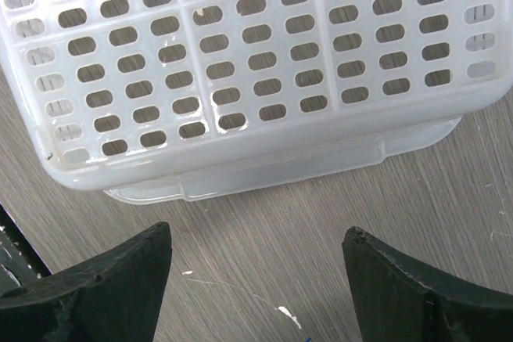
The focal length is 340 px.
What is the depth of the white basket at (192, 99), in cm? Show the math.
Actual span ≈ 18.2 cm
Edge pixels: (17, 101), (493, 101)
Span in the image = 493 - 17 = 476 px
Depth = focal length * actual span / span in the image = 340 * 18.2 / 476 = 13.0 cm
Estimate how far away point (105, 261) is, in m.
0.10
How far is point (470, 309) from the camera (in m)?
0.06
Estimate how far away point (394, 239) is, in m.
0.25
